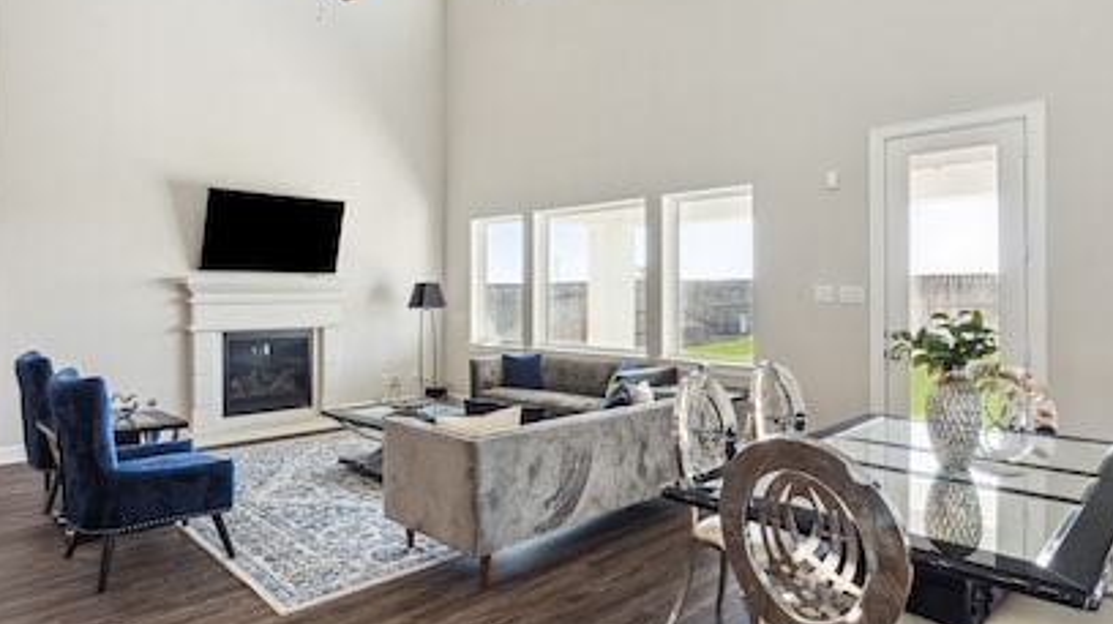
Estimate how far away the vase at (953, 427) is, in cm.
241.6
